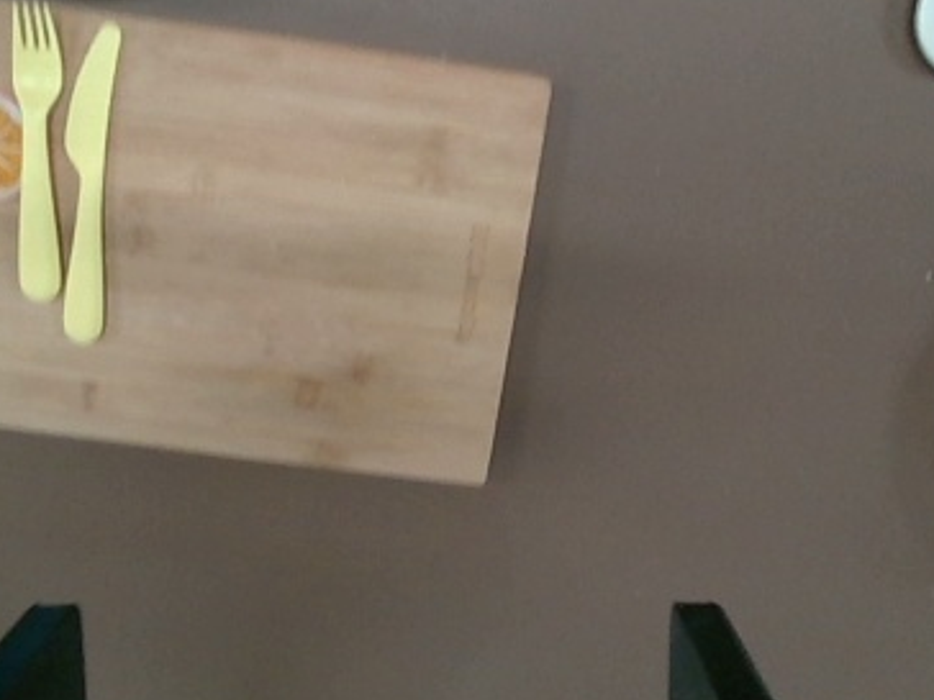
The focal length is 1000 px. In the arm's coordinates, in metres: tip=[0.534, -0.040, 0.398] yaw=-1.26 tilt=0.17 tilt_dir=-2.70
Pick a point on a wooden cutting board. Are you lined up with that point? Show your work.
Wooden cutting board: pixel (322, 201)
Where the gripper would land: (406, 185)
Gap right in the picture ≈ -0.047 m
Gap up in the picture ≈ -0.008 m
Picture right, in the arm's axes = (cos(yaw), sin(yaw)) = (cos(-1.26), sin(-1.26)) = (0.306, -0.952)
Picture up, in the arm's axes = (-sin(yaw), cos(yaw)) = (0.952, 0.306)
Move = gap right × picture right + gap up × picture up = -0.047 × (0.306, -0.952) + (-0.008) × (0.952, 0.306) = (-0.022, 0.042) m
Goal = tip + move = (0.534, -0.040) + (-0.022, 0.042) = (0.512, 0.002) m
Length of the move = √((-0.022)² + 0.042²) = 0.047 m
Lined up (within 0.02 m)? 0.047 ≥ 0.02, so no
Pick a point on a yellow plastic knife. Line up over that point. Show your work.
Yellow plastic knife: pixel (93, 85)
Where the gripper would land: (406, 185)
Gap right in the picture ≈ -0.163 m
Gap up in the picture ≈ 0.058 m
Picture right, in the arm's axes = (cos(yaw), sin(yaw)) = (cos(-1.26), sin(-1.26)) = (0.306, -0.952)
Picture up, in the arm's axes = (-sin(yaw), cos(yaw)) = (0.952, 0.306)
Move = gap right × picture right + gap up × picture up = -0.163 × (0.306, -0.952) + 0.058 × (0.952, 0.306) = (0.005, 0.173) m
Goal = tip + move = (0.534, -0.040) + (0.005, 0.173) = (0.539, 0.133) m
Length of the move = √(0.005² + 0.173²) = 0.173 m
Lined up to begin with (within 0.02 m)? 0.173 ≥ 0.02, so no
